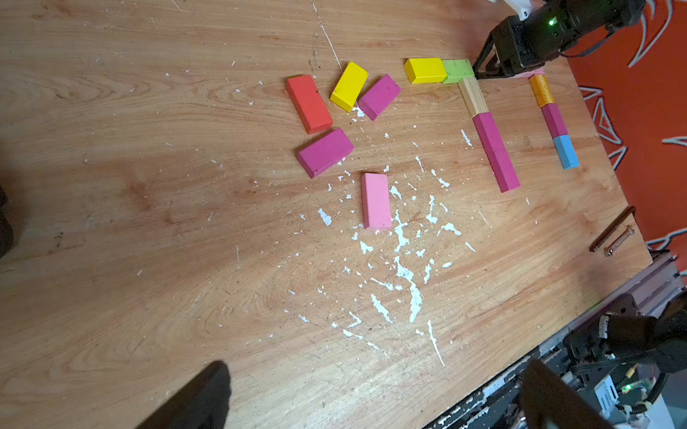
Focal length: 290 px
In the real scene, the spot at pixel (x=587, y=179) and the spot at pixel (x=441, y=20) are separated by 385 mm, point to point.
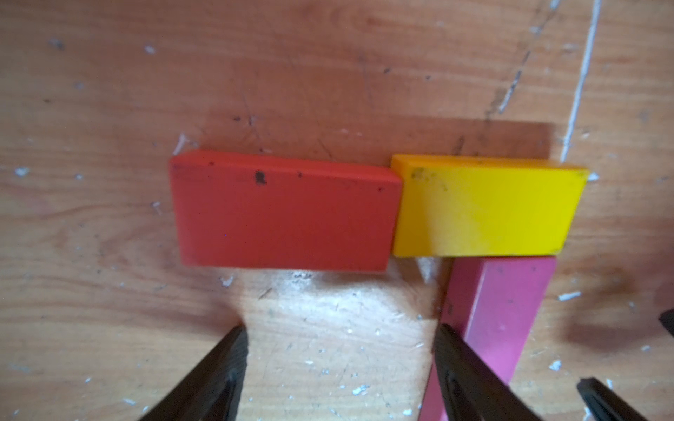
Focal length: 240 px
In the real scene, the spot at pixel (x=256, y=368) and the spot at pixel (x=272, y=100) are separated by 101 mm, point to point.
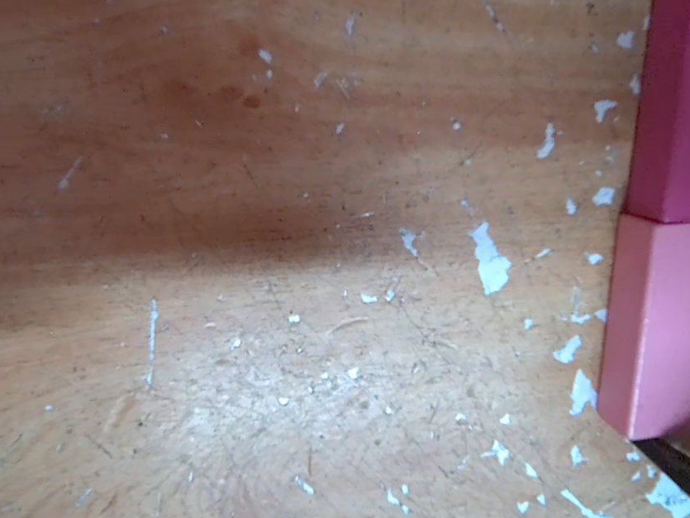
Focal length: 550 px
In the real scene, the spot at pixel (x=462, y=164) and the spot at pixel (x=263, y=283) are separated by 59 mm, point to point.
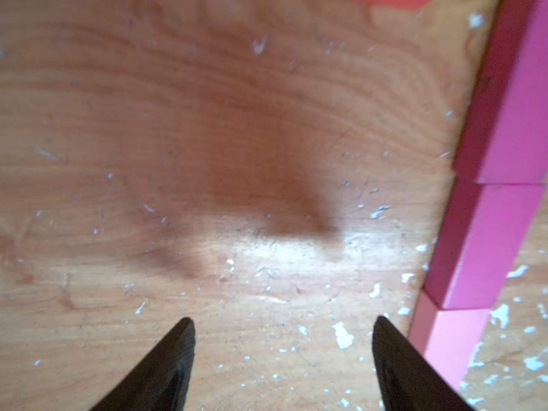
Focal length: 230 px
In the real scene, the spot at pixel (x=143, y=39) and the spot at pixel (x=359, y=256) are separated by 120 mm, point to point.
